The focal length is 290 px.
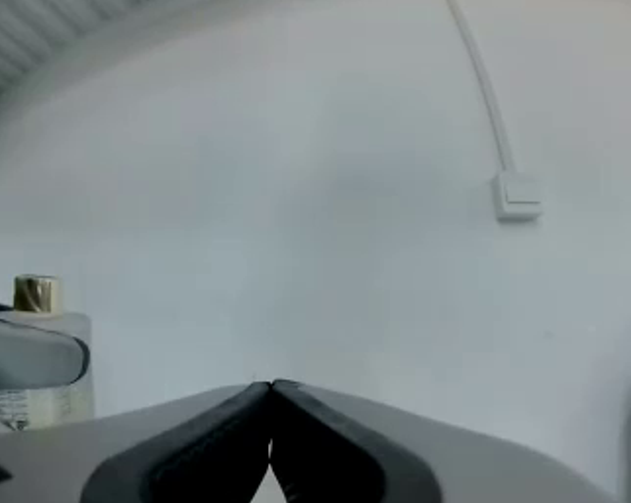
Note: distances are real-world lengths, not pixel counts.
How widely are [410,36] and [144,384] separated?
1079mm

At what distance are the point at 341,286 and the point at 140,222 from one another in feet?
1.76

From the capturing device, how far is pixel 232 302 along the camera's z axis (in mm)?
584

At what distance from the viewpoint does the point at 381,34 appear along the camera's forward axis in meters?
0.66

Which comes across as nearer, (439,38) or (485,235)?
(485,235)

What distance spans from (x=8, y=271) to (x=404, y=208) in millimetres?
1370

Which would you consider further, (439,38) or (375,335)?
(439,38)

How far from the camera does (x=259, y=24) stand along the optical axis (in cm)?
75.4

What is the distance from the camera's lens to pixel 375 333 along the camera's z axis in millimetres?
521

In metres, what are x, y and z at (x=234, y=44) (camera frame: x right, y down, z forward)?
(-0.236, -0.641, 0.756)

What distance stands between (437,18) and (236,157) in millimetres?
663

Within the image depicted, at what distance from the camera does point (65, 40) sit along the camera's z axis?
109.6cm

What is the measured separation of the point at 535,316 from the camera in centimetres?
47.1

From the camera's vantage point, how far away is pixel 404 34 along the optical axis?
0.64 metres

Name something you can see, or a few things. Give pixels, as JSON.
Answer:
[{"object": "bottle", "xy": [40, 314]}]

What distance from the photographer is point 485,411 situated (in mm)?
455

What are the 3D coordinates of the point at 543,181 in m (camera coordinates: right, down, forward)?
(0.459, -0.132, 0.512)

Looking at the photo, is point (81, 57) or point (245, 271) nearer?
point (245, 271)
